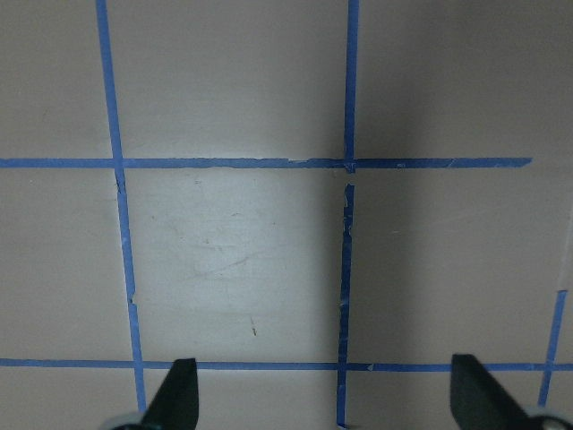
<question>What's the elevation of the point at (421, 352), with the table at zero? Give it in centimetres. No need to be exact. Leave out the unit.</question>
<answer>0</answer>
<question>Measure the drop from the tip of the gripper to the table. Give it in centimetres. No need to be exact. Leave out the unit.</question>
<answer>29</answer>
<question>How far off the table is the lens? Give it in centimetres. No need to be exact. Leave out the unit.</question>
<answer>43</answer>
